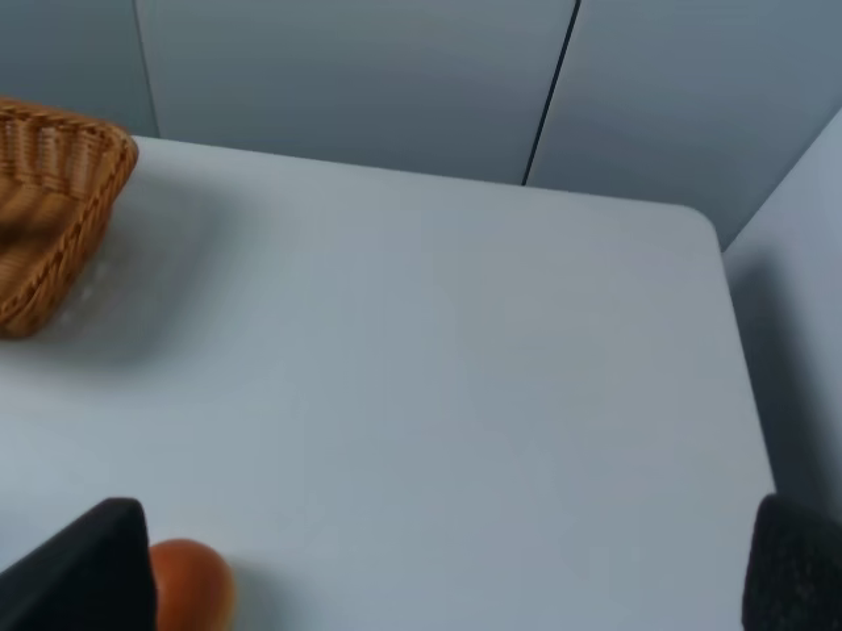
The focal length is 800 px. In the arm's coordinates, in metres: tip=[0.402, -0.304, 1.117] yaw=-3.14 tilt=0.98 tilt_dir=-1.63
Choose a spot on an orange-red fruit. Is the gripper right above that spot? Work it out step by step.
Orange-red fruit: pixel (191, 585)
Going straight down, the gripper lands: below the picture
Gap right in the picture ≈ -0.085 m
Gap up in the picture ≈ 0.074 m
Picture right, in the arm's axes = (cos(yaw), sin(yaw)) = (cos(-3.14), sin(-3.14)) = (-1.000, -0.002)
Picture up, in the arm's axes = (-sin(yaw), cos(yaw)) = (0.002, -1.000)
Move = gap right · picture right + gap up · picture up = -0.085 · (-1.000, -0.002) + 0.074 · (0.002, -1.000) = (0.085, -0.074) m
New position = tip + move = (0.402, -0.304) + (0.085, -0.074) = (0.487, -0.378) m
Length of the move = √(0.085² + (-0.074)²) = 0.113 m
Lined up (within 0.02 m)? 0.113 ≥ 0.02, so no
